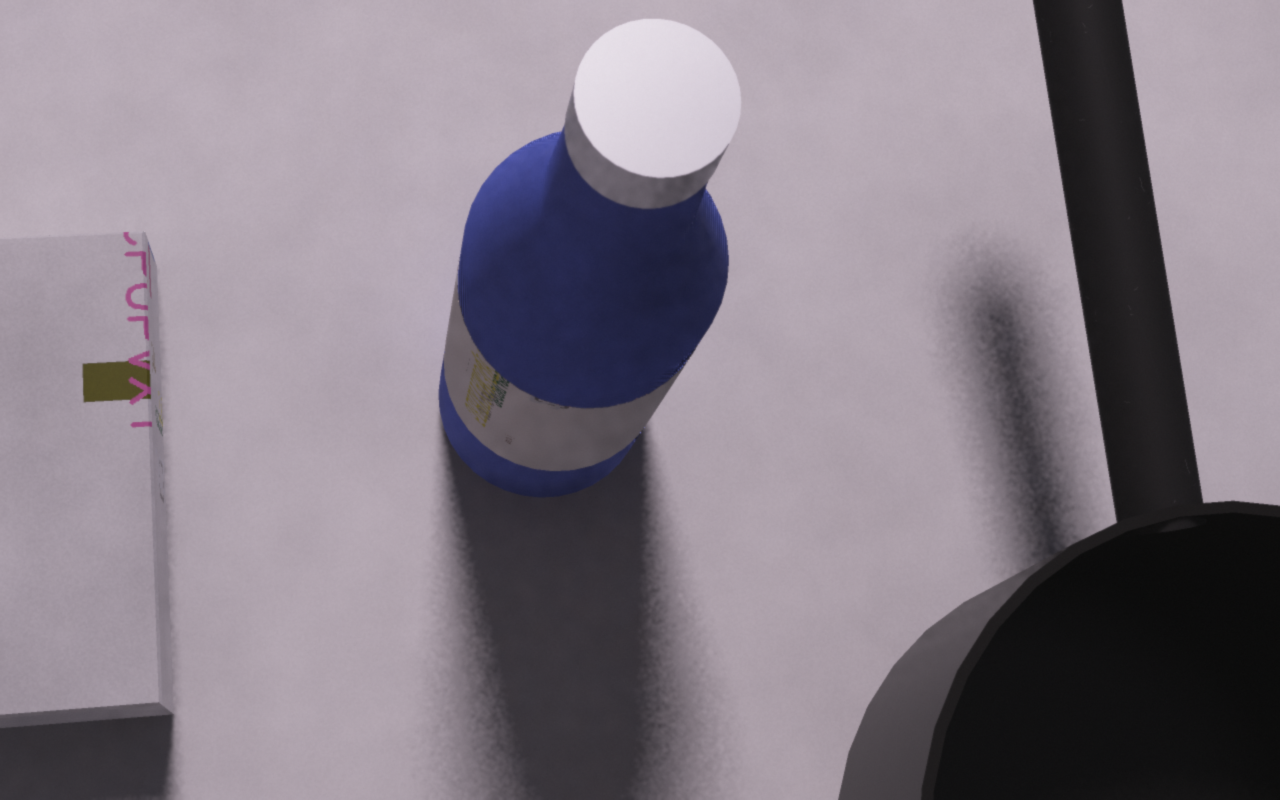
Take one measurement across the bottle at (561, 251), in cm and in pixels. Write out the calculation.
Actual span ~ 5.9 cm
Edges: (463, 235), (727, 279)
Span in the image = sqrt((727 - 463)**2 + (279 - 235)**2) = 268 px
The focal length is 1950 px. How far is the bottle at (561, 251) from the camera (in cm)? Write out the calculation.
Depth = focal length * actual span / span in the image = 1950 * 5.9 / 268 = 42.9 cm
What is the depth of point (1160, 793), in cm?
56.3
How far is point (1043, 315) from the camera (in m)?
0.597
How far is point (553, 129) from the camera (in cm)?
58.8
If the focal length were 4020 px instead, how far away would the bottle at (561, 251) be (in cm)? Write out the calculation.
Depth = focal length * actual span / span in the image = 4020 * 5.9 / 268 = 88.5 cm
